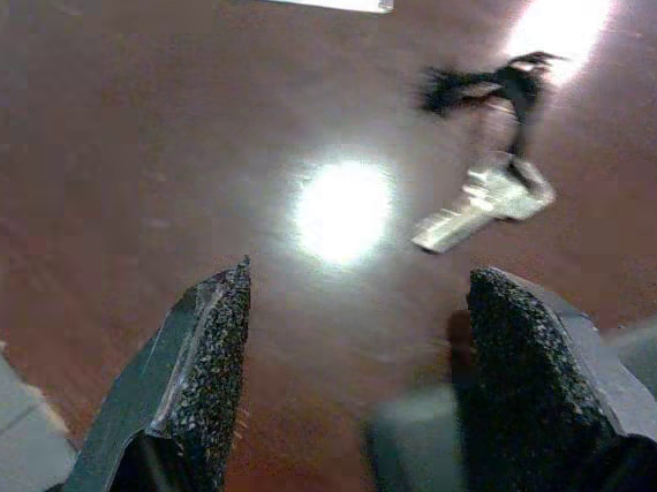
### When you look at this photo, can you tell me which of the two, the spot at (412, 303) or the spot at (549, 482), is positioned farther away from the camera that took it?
spot at (412, 303)

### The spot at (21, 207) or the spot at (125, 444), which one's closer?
spot at (125, 444)

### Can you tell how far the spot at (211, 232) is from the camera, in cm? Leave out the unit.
13.2

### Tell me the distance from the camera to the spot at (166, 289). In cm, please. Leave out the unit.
12.3

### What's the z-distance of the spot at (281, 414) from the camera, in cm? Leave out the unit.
11.2

